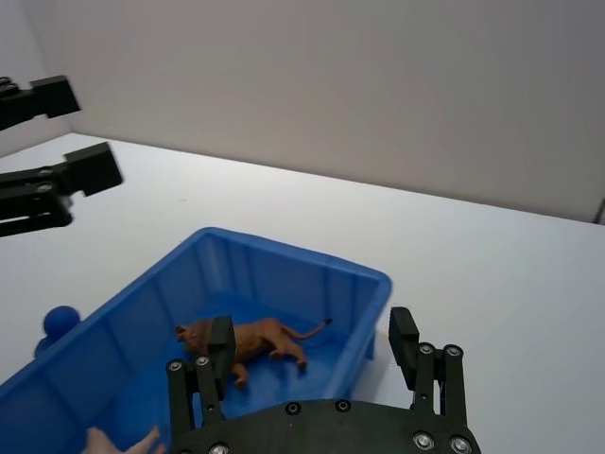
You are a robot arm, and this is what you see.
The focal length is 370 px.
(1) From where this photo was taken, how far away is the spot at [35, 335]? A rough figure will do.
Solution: 35 cm
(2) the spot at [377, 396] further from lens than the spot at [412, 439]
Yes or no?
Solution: yes
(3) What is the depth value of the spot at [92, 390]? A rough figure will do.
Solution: 26 cm
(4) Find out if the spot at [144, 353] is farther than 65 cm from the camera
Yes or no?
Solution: no
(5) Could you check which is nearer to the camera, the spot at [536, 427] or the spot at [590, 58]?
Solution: the spot at [536, 427]
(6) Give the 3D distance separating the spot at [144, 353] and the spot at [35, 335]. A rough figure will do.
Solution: 14 cm
